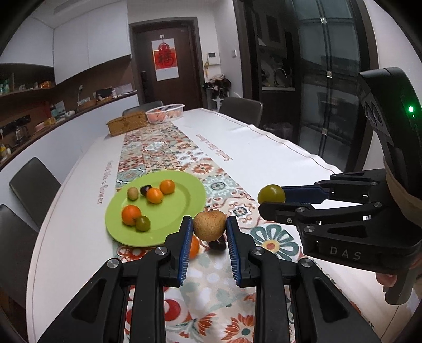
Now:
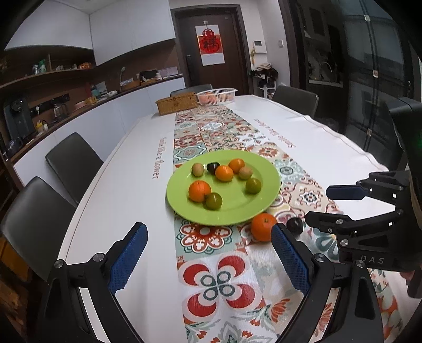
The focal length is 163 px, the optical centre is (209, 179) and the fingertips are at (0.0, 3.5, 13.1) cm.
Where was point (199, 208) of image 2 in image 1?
[131, 231]
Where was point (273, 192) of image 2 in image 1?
[198, 211]
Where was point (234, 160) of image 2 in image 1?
[164, 181]
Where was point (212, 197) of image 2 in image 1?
[140, 220]
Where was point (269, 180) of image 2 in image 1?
[196, 198]
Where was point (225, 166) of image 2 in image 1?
[155, 188]
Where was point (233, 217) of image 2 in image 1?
[160, 237]
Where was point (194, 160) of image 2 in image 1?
[131, 184]
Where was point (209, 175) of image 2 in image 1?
[143, 198]
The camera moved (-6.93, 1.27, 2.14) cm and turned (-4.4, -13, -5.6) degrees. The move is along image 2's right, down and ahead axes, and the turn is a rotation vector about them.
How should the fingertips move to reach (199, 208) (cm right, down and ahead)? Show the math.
Same point in image 1: (131, 231)
Lens distortion: too large to triangulate
Depth ≈ 26.8 cm
Right of the camera = (x − centre x) × depth / focal length = (199 − 209) × 26.8 / 163 = -1.6 cm
Down from the camera = (y − centre y) × depth / focal length = (208 − 179) × 26.8 / 163 = 4.8 cm
Offset = (right, down, depth) − fingertips = (-1.6, 4.8, 26.8) − (0.0, 3.5, 13.1) = (-1.6, 1.3, 13.7) cm
If I closed now, would that point be between the fingertips? no
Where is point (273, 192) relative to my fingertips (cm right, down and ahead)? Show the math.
Same point in image 1: (198, 211)
Lens distortion: too large to triangulate
Depth ≈ 25.8 cm
Right of the camera ≈ 10.9 cm
Down from the camera ≈ 2.3 cm
Offset = (right, down, depth) − fingertips = (10.9, 2.3, 25.8) − (0.0, 3.5, 13.1) = (10.9, -1.2, 12.7) cm
If I closed now, would that point be between the fingertips? no
